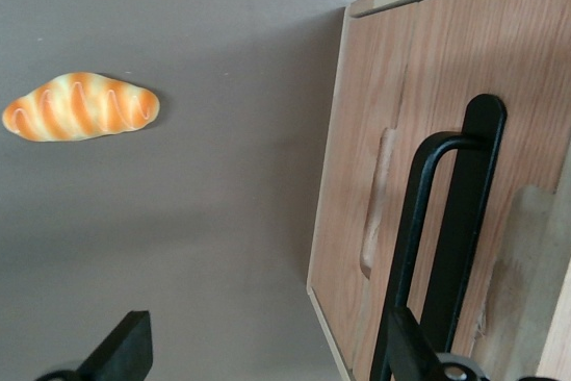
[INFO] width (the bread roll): 6 cm
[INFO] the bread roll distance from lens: 37 cm
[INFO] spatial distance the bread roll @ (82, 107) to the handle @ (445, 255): 33 cm
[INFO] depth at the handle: 22 cm
